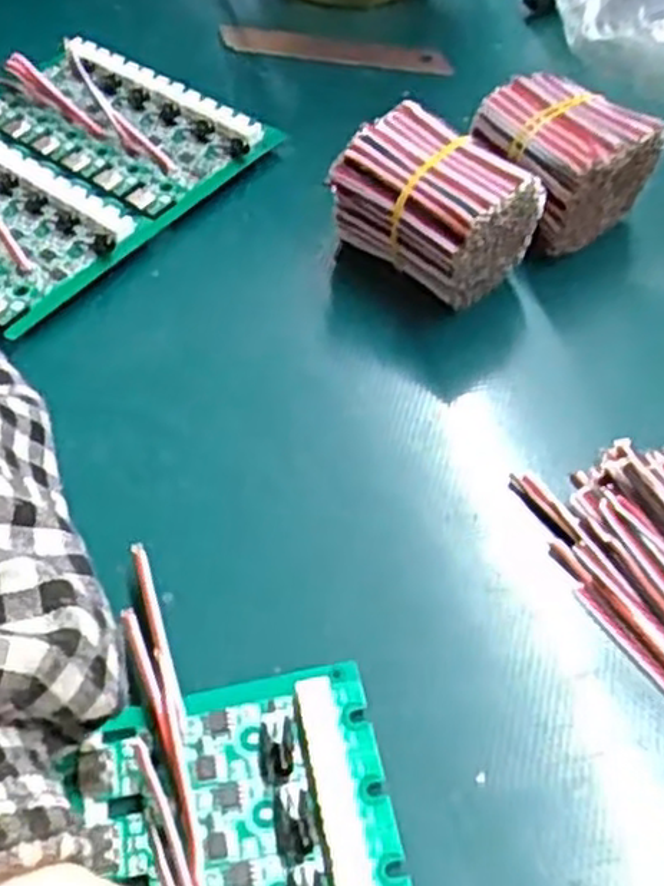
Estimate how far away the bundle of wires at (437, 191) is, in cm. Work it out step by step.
Edges: (343, 150), (521, 260)
Physical size ≈ 6.3 cm
Size in the image = √((521 - 343)² + (260 - 150)²) = 209 px
Focal length ≈ 950 px
Distance = focal length · physical size / size in the image = 950 · 6.3 / 209 = 28.6 cm
